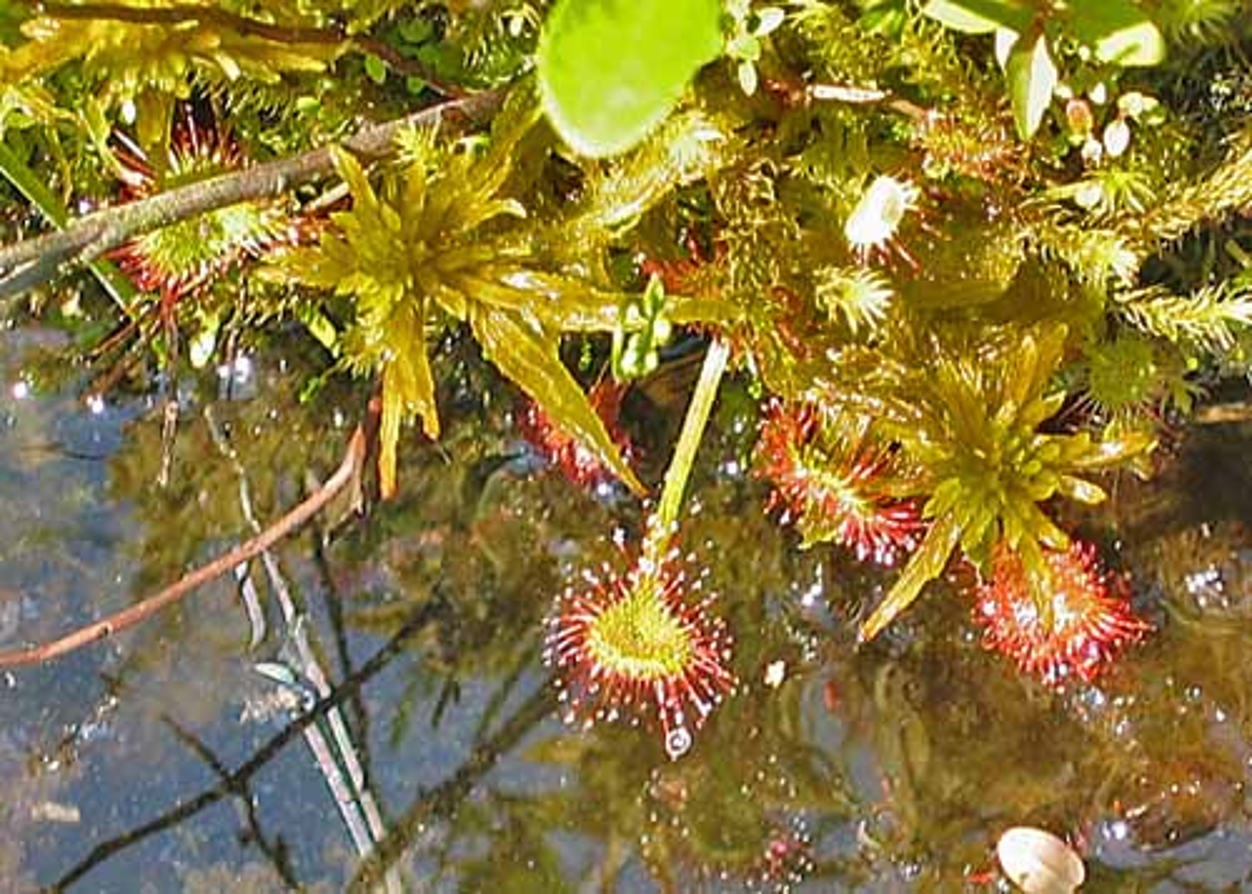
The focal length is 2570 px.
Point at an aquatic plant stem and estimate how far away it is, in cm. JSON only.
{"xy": [687, 449], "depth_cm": 17.0}
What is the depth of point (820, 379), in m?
0.17
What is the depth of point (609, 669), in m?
0.18
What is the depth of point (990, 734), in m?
0.18
